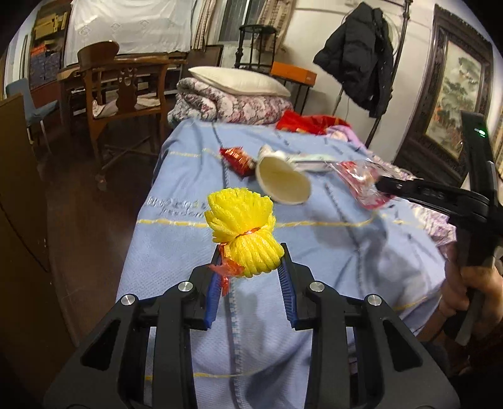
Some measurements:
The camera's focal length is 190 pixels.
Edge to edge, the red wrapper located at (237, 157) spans 3 cm.
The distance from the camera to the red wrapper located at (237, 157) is 29 cm.
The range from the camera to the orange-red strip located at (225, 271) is 9 cm.
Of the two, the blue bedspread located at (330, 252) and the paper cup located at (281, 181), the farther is the paper cup.
